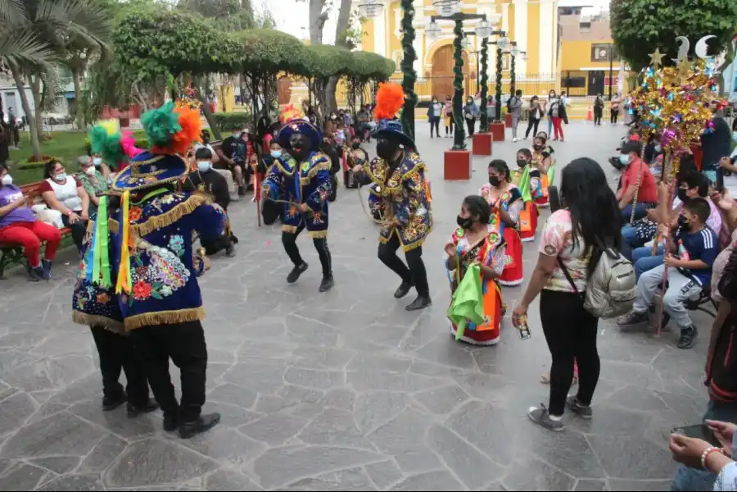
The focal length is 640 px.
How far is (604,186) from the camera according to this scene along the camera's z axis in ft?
11.6

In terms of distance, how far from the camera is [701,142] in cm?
740

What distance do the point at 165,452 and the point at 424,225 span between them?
310cm

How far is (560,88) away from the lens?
138 ft

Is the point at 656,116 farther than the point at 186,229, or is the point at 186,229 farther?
the point at 656,116

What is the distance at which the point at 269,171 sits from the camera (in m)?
6.91

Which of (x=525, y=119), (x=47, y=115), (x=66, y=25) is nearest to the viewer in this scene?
(x=66, y=25)

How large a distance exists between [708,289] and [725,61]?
6664mm

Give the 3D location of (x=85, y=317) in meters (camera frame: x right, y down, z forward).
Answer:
(-1.74, 0.44, 3.94)

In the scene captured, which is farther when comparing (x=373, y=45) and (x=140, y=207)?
(x=373, y=45)

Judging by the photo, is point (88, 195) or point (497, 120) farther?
point (497, 120)

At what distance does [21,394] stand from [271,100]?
14.6 m

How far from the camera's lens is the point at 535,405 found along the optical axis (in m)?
4.36

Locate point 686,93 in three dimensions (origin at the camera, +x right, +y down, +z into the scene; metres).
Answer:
(2.78, -1.34, 5.59)

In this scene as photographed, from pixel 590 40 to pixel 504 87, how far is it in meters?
19.3

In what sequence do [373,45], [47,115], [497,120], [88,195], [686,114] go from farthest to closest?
1. [373,45]
2. [47,115]
3. [497,120]
4. [88,195]
5. [686,114]

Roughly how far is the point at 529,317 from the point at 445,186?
734 centimetres

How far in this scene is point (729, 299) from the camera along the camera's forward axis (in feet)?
9.88

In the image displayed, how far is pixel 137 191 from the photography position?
12.0 ft

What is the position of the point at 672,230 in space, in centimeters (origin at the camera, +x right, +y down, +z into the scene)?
(247, -12, 520)

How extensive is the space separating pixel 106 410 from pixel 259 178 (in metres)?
8.27

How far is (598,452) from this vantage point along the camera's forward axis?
3.79 metres

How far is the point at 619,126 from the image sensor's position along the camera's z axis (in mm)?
28062
